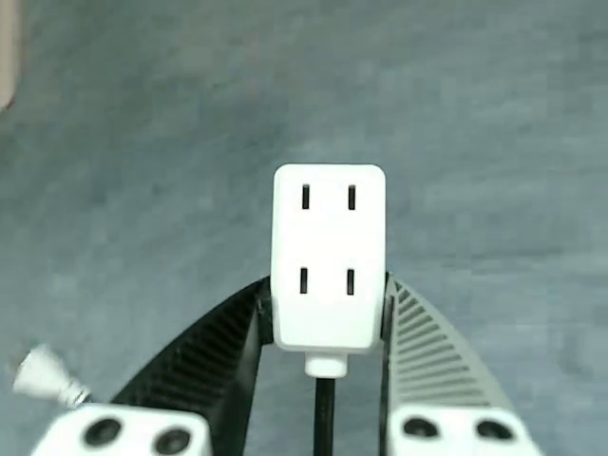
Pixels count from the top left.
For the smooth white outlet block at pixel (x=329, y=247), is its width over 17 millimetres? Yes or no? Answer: yes
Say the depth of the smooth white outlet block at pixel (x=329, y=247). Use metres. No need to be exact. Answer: approx. 0.12 metres
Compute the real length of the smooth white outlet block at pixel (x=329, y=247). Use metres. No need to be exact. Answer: approx. 0.05 metres
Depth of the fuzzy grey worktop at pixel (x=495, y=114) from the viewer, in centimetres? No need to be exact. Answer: approx. 16 centimetres
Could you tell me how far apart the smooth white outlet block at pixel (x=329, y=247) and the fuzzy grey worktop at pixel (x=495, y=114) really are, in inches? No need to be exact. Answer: approx. 4 inches
